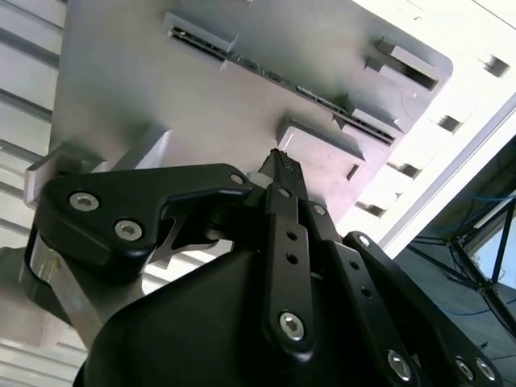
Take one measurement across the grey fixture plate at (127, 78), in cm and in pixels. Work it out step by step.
Physical size: about 22.1 cm
Edge pixels: (64, 39), (410, 128)
Size in the image = sqrt((410 - 64)^2 + (128 - 39)^2) = 357 px
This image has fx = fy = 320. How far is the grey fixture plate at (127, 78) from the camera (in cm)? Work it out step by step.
Distance from the camera = focal length * physical size / size in the image = 320 * 22.1 / 357 = 19.8 cm
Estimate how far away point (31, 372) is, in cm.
39.7
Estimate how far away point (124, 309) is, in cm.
6.3
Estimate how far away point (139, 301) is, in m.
0.066
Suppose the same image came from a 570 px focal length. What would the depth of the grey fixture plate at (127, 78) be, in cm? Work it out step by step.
Distance from the camera = focal length * physical size / size in the image = 570 * 22.1 / 357 = 35.3 cm
